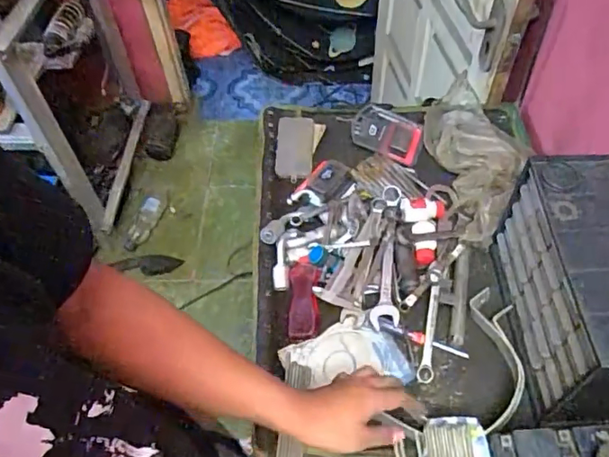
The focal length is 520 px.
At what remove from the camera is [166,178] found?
1.972 m

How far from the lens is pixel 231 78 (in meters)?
2.370

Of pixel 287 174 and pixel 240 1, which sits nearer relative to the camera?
pixel 287 174

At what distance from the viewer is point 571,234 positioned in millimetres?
611

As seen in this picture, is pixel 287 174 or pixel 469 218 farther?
pixel 287 174

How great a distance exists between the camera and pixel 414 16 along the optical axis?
4.697ft

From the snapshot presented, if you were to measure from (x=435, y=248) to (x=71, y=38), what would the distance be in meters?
1.326

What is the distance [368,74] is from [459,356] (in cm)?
155.8

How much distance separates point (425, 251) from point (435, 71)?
929mm

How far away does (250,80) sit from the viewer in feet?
7.561

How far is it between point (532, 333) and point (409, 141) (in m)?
0.443

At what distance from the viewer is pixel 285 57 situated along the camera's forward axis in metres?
2.192

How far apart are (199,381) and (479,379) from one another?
1.327ft

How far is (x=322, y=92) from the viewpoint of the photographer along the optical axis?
222.8 centimetres

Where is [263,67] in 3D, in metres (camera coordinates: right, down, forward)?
(-0.177, -0.696, 2.250)

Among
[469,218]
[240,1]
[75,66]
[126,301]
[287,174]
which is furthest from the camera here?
[240,1]

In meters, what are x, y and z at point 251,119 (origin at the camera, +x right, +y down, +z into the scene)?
(-0.222, -0.460, 2.190)

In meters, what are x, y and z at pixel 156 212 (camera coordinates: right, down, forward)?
(-0.506, -0.054, 1.814)

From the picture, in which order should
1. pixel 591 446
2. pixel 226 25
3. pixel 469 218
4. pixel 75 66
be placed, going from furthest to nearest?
pixel 226 25 → pixel 75 66 → pixel 469 218 → pixel 591 446

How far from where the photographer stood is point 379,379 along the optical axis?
0.594 m

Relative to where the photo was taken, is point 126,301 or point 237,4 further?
point 237,4

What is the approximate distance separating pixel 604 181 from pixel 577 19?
322 mm

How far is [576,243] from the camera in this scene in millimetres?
603
